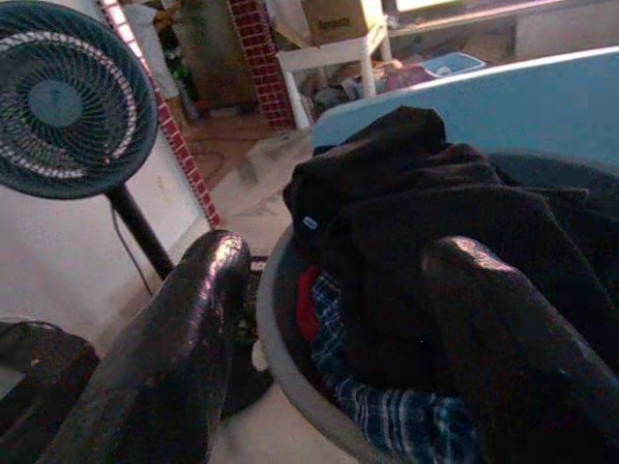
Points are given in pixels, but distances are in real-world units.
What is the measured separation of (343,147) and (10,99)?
48.1 centimetres

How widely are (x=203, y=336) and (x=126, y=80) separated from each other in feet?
1.997

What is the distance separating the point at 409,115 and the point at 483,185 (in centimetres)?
10.7

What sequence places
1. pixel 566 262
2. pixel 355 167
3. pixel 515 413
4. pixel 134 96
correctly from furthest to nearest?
pixel 134 96 > pixel 355 167 > pixel 566 262 > pixel 515 413

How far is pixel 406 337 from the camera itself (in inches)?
7.91

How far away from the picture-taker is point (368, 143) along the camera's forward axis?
31.1 cm

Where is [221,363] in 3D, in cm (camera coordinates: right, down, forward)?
(-1.8, 2.5, 7.4)

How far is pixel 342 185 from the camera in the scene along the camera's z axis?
0.300 metres

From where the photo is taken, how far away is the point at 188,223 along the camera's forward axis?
1.375 m

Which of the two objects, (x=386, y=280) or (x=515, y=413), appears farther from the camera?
(x=386, y=280)

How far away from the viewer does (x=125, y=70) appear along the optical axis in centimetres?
55.5

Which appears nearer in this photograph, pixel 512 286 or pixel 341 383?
pixel 512 286

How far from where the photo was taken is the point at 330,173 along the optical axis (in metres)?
0.309

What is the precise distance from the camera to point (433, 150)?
1.008 ft

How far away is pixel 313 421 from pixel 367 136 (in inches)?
8.69

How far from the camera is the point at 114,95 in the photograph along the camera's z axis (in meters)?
0.564

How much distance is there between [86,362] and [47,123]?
344mm

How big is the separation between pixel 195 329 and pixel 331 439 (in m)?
0.175

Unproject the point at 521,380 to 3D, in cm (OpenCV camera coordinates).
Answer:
(3.3, 2.3, 6.2)

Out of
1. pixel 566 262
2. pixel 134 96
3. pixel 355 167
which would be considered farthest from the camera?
pixel 134 96

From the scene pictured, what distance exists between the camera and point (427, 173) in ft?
0.880

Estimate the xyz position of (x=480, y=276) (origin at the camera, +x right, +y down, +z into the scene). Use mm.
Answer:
(32, 8, 75)

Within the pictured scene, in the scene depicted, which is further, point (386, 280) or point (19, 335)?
point (19, 335)
